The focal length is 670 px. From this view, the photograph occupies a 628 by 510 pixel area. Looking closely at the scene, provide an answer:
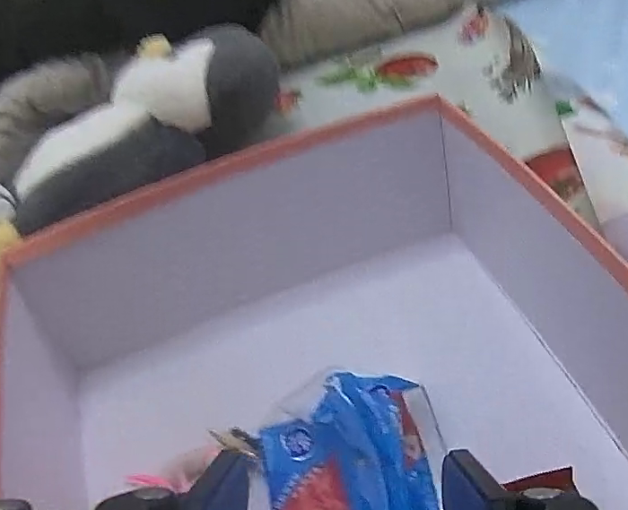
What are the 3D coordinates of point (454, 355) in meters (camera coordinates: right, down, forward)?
(0.089, 0.063, 0.411)

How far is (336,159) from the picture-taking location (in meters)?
0.440

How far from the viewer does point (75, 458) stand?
15.34 inches

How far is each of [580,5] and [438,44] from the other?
20.9cm

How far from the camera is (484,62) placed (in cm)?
68.9

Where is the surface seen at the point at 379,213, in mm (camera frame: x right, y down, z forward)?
(46, -30, 471)

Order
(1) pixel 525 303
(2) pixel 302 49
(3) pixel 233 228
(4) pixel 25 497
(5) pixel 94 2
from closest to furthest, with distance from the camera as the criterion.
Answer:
(4) pixel 25 497
(1) pixel 525 303
(3) pixel 233 228
(5) pixel 94 2
(2) pixel 302 49

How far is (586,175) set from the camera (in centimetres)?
37.5

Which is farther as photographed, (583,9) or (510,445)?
(583,9)

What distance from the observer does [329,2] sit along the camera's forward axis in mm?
735

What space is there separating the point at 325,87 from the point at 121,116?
25.1cm

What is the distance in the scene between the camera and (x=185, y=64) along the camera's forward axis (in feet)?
1.847

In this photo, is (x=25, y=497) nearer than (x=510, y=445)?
Yes

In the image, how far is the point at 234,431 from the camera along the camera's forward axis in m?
0.375

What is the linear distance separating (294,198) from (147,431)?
0.183 m

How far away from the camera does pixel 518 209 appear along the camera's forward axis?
36.8cm

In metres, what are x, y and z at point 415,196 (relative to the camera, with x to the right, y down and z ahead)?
(0.072, -0.042, 0.471)

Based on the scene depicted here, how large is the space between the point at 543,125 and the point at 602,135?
0.174 metres

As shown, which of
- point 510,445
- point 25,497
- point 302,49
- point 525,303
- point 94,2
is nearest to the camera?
point 25,497

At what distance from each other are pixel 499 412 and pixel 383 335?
9.8cm

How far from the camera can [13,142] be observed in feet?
2.274

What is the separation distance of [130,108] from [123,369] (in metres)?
0.231

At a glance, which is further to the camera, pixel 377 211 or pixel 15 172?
pixel 15 172
